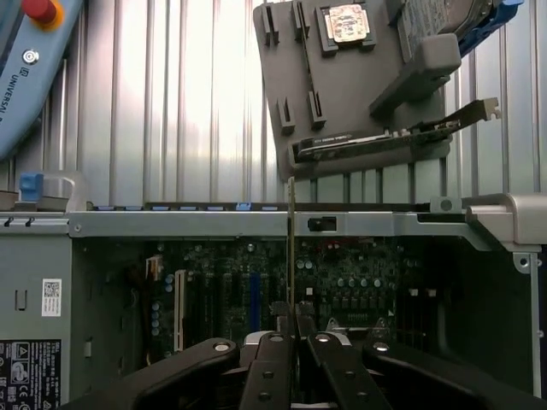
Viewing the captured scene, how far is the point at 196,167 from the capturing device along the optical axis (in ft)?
1.30

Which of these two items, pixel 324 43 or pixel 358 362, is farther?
pixel 324 43

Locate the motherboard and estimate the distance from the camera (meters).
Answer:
[342, 283], 0.371 meters

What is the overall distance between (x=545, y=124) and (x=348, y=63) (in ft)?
0.85

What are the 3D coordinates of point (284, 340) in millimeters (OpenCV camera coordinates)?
(4, 43, 110)

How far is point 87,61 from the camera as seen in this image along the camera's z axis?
39.9 cm

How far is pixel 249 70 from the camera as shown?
40.6 centimetres

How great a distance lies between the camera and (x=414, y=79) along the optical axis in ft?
0.97

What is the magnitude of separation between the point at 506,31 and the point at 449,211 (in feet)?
1.07

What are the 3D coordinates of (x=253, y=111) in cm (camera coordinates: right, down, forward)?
(-2.3, -11.7, 40.3)

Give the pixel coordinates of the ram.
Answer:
(291, 240)

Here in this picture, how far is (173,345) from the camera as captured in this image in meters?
0.37

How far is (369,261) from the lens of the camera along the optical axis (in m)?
0.38

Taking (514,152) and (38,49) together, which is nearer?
(38,49)

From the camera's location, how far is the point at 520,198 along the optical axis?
0.24 meters

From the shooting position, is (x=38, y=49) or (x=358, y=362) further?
(x=38, y=49)

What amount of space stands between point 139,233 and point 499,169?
0.42 metres

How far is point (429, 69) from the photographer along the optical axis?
0.876 feet

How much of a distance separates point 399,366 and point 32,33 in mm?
463
